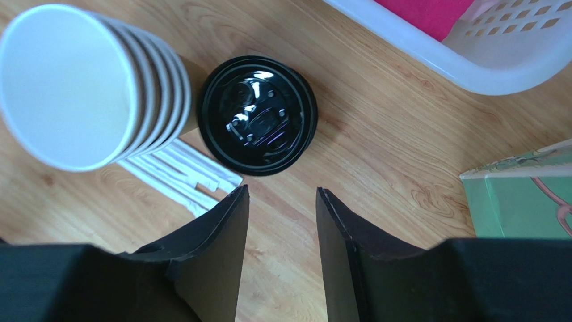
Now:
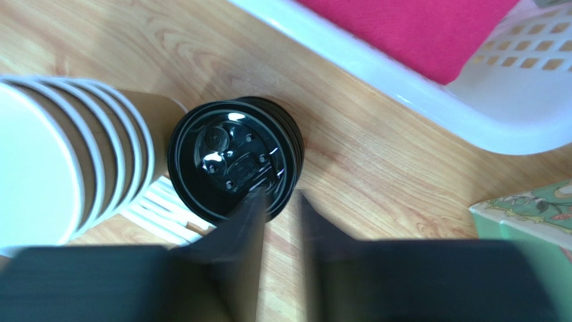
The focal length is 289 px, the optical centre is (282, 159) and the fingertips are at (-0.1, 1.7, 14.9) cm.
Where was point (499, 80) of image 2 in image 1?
[486, 46]
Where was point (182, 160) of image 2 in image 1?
[210, 112]
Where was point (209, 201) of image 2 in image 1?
[232, 151]
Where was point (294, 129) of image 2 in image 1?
[310, 90]
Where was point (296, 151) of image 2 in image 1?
[313, 108]
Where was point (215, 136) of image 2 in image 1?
[240, 91]
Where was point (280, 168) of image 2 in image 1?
[297, 123]
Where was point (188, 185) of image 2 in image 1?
[214, 135]
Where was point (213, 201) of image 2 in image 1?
[235, 151]
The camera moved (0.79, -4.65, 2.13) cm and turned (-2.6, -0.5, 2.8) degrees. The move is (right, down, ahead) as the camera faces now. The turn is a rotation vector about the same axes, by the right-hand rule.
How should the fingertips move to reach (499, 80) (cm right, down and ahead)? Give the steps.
Match in image 1: (486, 46)
Lens distortion: small
Without the rotation = (486, 46) rotated by (2.6, 0.5, -2.8) degrees = (488, 20)
Disparity in y = 20 - 80 = -60 px
Pixels from centre = 20 - 159 = -139 px
Depth = (focal length × move down - pixels from centre × move ahead) / disparity = (289 × (-4.65) - (-139) × 2.13) / (-60) = (-1343.85 - (-296.07)) / (-60) = -1047.78 / (-60) = 17.5 cm
Right of the camera ≈ 13.4 cm
Down from the camera ≈ -4.9 cm
Offset = (right, down, depth) - fingertips = (13.4, -4.9, 17.5) - (-0.1, 1.7, 14.9) = (13.5, -6.6, 2.6) cm
Between the fingers? no
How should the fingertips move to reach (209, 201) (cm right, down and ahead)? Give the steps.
Match in image 1: (232, 151)
Lens distortion: small
Without the rotation = (232, 151) rotated by (2.6, 0.5, -2.8) degrees = (234, 140)
Disparity in y = 140 - 201 = -61 px
Pixels from centre = 140 - 159 = -19 px
Depth = (focal length × move down - pixels from centre × move ahead) / disparity = (289 × (-4.65) - (-19) × 2.13) / (-61) = (-1343.85 - (-40.47)) / (-61) = -1303.38 / (-61) = 21.4 cm
Right of the camera = (x - centre x) × depth / focal length = (209 - 282) × 21.4 / 289 = -5.4 cm
Down from the camera = (y - centre y) × depth / focal length = (201 - 159) × 21.4 / 289 = 3.1 cm
Offset = (right, down, depth) - fingertips = (-5.4, 3.1, 21.4) - (-0.1, 1.7, 14.9) = (-5.3, 1.4, 6.5) cm
Between the fingers? no
